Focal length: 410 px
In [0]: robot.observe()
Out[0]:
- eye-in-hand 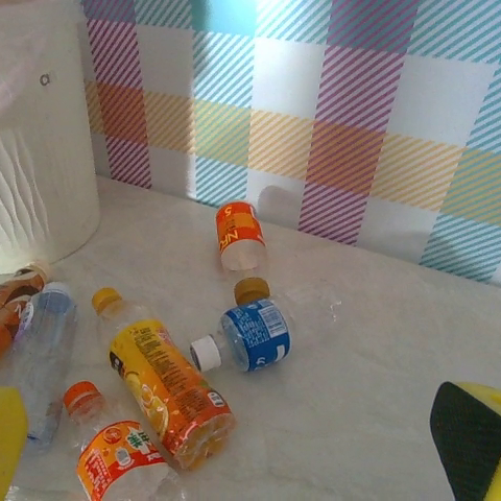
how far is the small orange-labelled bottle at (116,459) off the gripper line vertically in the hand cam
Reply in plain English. Move 7.5 inches down.
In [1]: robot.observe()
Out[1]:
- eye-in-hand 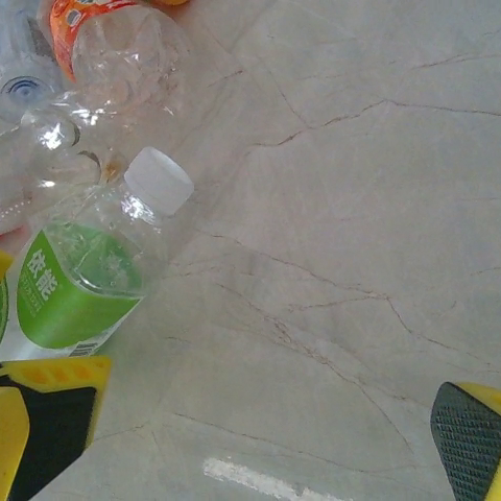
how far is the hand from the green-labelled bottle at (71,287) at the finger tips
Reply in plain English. 4.8 inches.
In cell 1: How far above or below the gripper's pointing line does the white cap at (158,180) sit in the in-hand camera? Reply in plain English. Moving 0.5 inches up aligns it.
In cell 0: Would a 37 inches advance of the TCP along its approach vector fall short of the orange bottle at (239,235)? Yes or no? No.
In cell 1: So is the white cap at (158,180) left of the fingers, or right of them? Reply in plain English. That's left.
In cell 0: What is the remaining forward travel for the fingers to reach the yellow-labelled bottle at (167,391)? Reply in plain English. That'd be 7.1 inches.
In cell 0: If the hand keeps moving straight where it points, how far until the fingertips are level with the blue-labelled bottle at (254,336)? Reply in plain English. Roughly 9.5 inches ahead of the tips.
